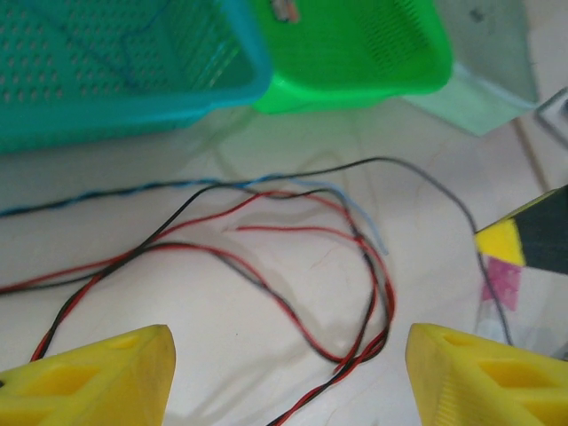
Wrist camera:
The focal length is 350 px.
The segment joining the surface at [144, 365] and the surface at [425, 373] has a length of 6.5 centimetres.
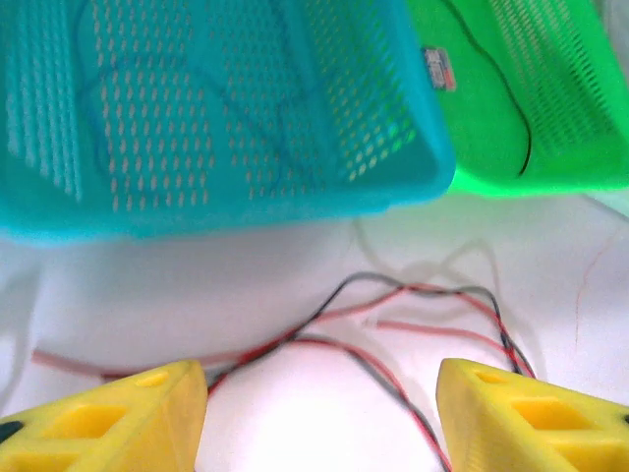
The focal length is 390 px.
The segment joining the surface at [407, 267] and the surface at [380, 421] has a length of 12.9 centimetres.
